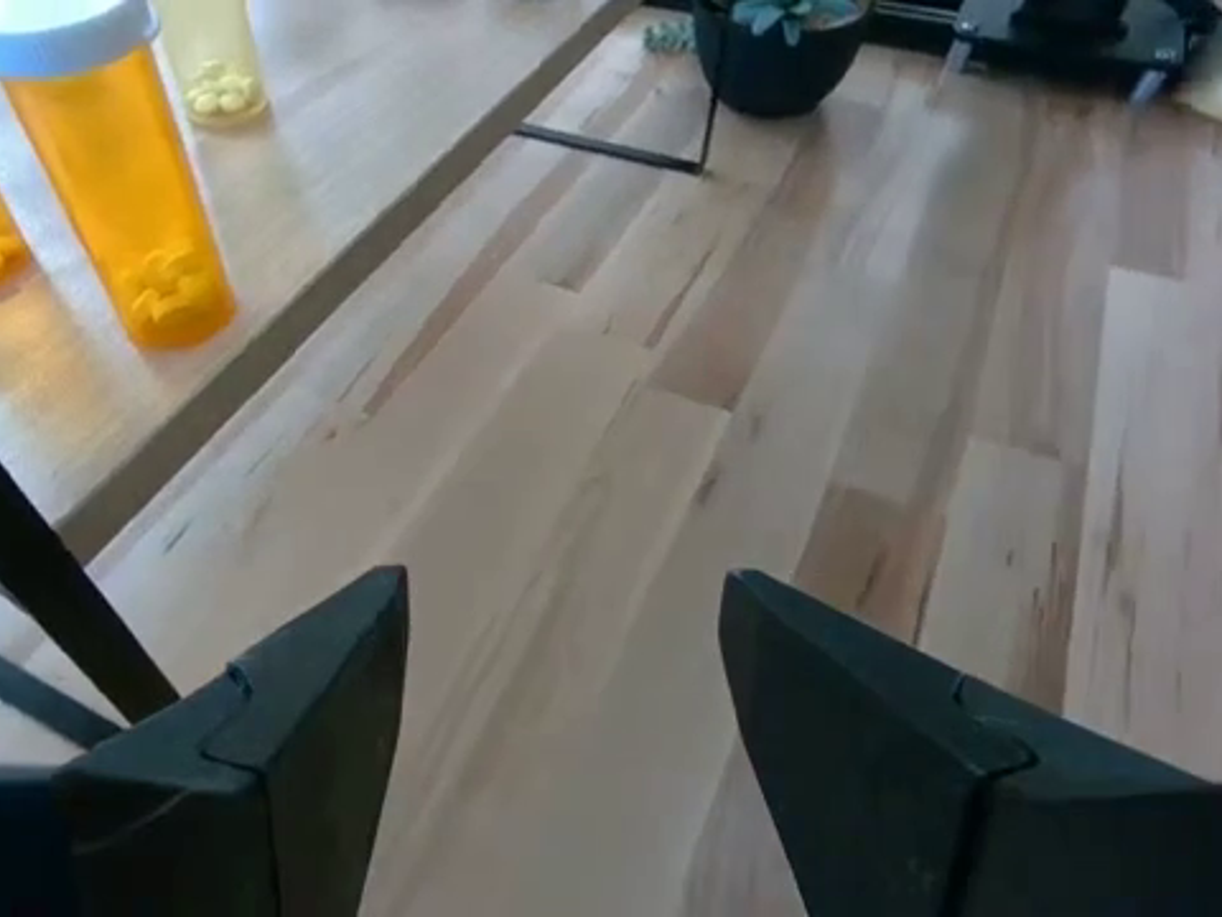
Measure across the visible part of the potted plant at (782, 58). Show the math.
True size: about 8.7 cm
Edges: (698, 58), (854, 58)
Size in the image = 854 - 698 = 156 px
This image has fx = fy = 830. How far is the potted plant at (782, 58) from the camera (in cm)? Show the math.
Distance from the camera = focal length * true size / size in the image = 830 * 8.7 / 156 = 46.3 cm
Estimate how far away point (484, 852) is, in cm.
24.0
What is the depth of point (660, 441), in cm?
33.9
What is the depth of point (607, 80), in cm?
54.9
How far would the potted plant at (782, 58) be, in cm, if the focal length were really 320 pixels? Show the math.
Distance from the camera = focal length * true size / size in the image = 320 * 8.7 / 156 = 17.8 cm
